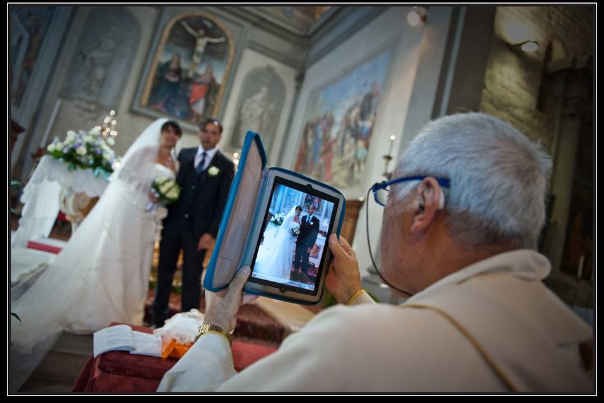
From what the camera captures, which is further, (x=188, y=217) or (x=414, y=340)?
(x=188, y=217)

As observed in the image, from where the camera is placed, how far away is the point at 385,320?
69cm

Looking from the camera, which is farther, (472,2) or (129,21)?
(129,21)

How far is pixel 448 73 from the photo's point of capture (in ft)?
19.0

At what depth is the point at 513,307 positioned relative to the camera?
74 cm

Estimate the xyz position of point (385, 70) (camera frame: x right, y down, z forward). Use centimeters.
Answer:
(168, -262, 782)

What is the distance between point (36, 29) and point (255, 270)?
372 inches

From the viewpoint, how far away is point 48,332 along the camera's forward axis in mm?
2867

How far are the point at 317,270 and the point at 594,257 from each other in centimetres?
105

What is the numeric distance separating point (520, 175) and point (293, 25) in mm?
12520

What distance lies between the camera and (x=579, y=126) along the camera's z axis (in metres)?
7.07

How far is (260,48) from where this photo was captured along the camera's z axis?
1189cm

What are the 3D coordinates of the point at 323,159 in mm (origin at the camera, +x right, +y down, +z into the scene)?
(507, -977, 9141)

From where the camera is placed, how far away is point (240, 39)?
11562mm

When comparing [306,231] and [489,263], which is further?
[306,231]

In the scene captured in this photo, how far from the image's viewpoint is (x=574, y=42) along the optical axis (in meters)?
7.24

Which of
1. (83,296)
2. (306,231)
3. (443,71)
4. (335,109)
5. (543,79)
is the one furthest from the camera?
(335,109)

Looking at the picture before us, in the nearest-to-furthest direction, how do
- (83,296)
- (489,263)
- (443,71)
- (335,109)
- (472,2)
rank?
(489,263), (472,2), (83,296), (443,71), (335,109)

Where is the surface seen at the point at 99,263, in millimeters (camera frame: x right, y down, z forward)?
(-1814, 556, 3512)

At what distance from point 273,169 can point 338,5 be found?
975cm

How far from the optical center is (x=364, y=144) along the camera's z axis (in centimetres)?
774

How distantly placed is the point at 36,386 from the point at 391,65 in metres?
7.34

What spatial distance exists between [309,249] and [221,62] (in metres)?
11.1
